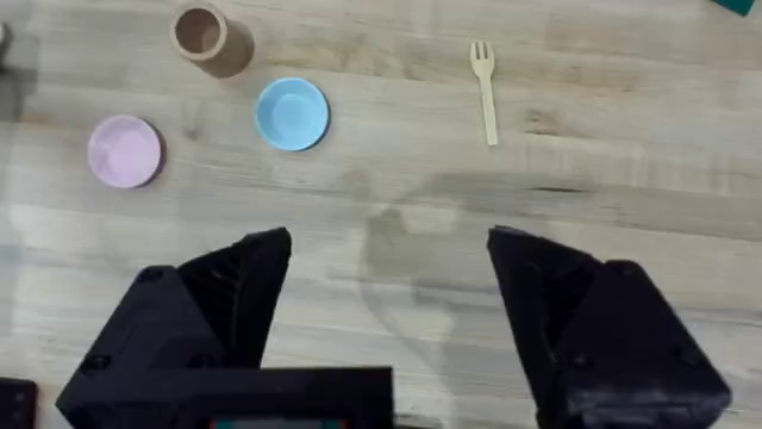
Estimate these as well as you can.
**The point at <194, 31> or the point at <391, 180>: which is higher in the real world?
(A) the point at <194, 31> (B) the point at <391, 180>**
A

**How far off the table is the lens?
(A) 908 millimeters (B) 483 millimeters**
B

